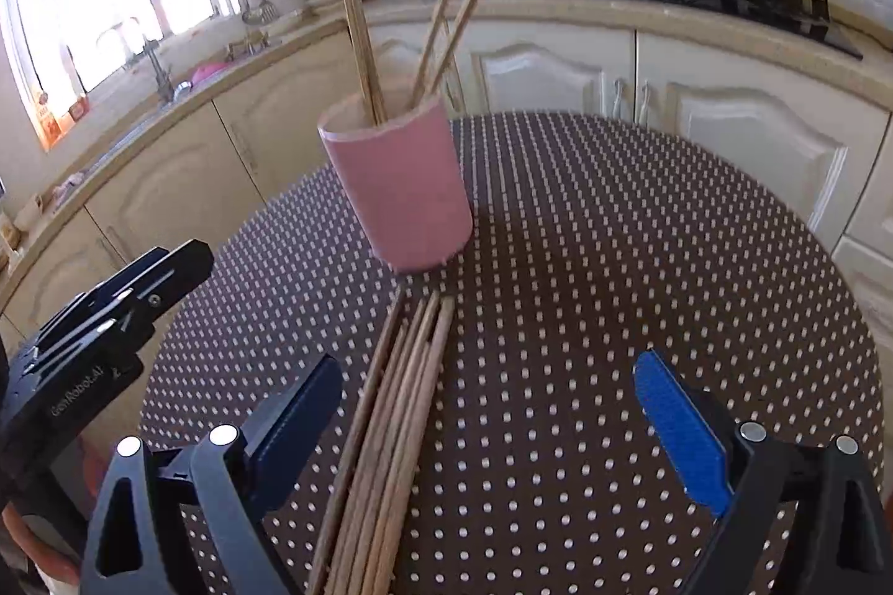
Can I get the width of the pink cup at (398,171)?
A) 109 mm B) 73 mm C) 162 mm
B

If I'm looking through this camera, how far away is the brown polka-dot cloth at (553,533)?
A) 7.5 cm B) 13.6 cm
B

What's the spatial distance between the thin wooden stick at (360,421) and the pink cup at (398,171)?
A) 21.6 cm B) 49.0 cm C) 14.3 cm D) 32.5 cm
C

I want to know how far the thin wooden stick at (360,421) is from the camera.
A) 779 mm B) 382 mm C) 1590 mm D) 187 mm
D

